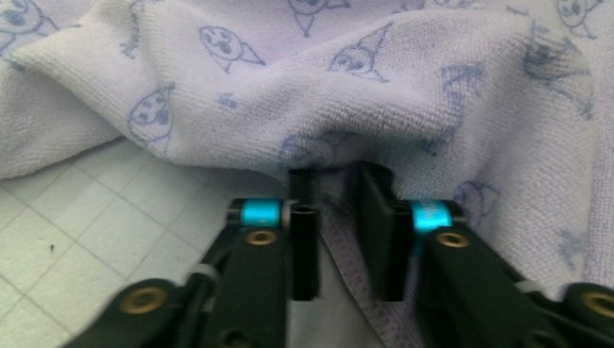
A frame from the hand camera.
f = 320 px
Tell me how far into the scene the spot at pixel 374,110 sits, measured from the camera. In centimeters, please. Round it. Close to 8 centimeters.
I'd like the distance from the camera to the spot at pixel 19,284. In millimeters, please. 99 millimeters, roughly.
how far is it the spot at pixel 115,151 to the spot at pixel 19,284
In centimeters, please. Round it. Looks like 5 centimeters.
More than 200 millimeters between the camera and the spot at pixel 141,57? No
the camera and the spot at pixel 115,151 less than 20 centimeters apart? Yes
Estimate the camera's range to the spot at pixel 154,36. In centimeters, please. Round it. I'd say 9 centimeters.
